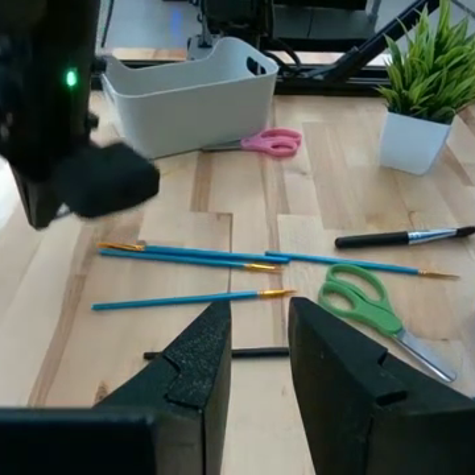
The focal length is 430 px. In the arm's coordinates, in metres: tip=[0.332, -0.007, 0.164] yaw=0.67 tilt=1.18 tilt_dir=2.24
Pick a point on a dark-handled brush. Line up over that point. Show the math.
Dark-handled brush: pixel (405, 238)
Where the gripper would land: below the picture
Error right in the picture ≈ 0.160 m
Error up in the picture ≈ 0.226 m
Picture right, in the arm's axes = (cos(yaw), sin(yaw)) = (cos(0.67), sin(0.67)) = (0.784, 0.621)
Picture up, in the arm's axes = (-sin(yaw), cos(yaw)) = (-0.621, 0.784)
Move = error right × picture right + error up × picture up = 0.160 × (0.784, 0.621) + 0.226 × (-0.621, 0.784) = (-0.015, 0.277) m
Goal = tip + move = (0.332, -0.007) + (-0.015, 0.277) = (0.317, 0.270) m
Length of the move = √((-0.015)² + 0.277²) = 0.277 m
Already lined up (within 0.02 m)? 0.277 ≥ 0.02, so no
